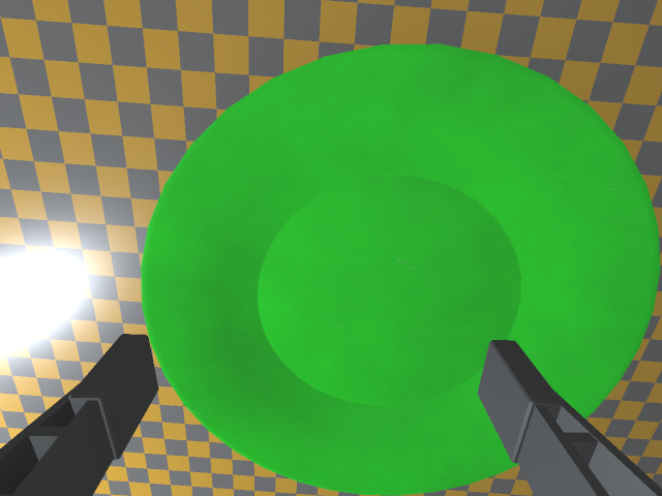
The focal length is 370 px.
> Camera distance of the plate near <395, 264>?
18.3 centimeters
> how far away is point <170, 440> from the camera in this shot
23.8 centimeters
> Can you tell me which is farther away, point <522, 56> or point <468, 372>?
point <468, 372>
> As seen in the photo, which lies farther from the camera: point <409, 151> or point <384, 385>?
point <384, 385>
